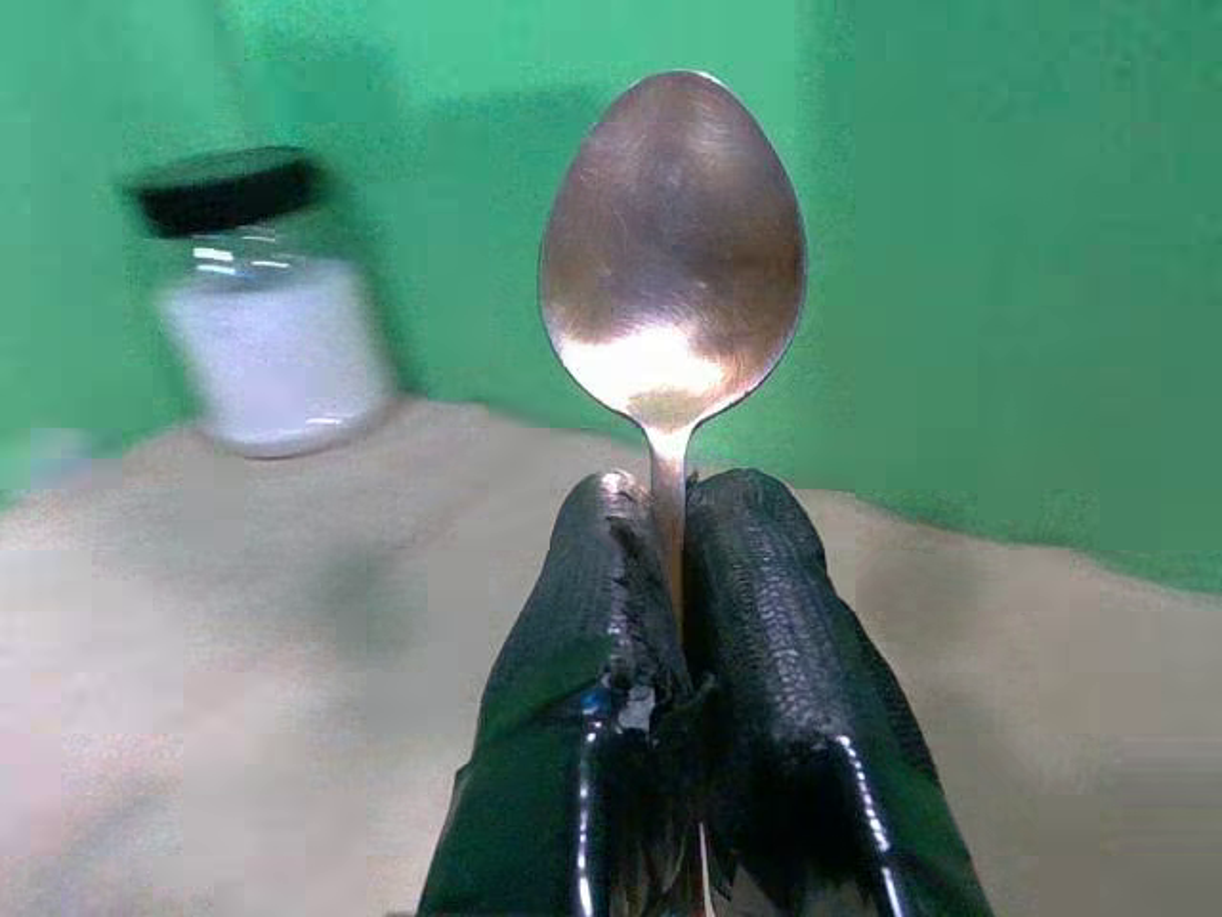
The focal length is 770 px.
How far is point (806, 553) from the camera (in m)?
0.077
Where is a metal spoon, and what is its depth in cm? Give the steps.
Location: (671, 249)
Endpoints: (540, 293), (765, 379)
Apparent size = sqrt((765 - 540)**2 + (379 - 293)**2) = 241 px
True size ~ 3.7 cm
Depth = focal length * true size / apparent size = 770 * 3.7 / 241 = 11.8 cm
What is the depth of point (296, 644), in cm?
32.1
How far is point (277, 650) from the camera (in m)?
0.319
